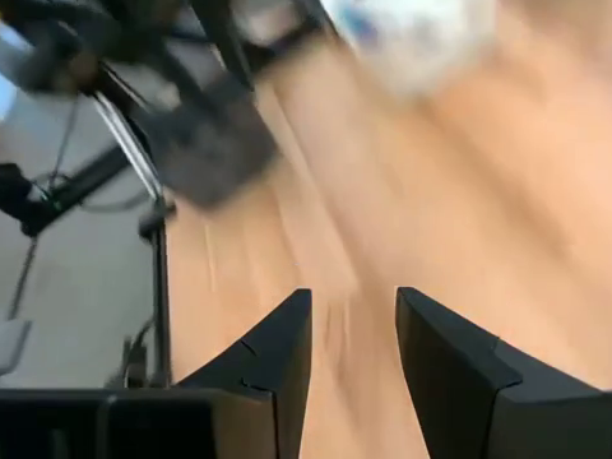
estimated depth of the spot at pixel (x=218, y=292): 409 mm.
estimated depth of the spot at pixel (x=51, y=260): 2505 mm.
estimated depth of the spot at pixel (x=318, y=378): 305 mm.
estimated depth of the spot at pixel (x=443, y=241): 317 mm.
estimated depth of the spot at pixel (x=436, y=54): 399 mm.
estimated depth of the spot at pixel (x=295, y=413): 78 mm.
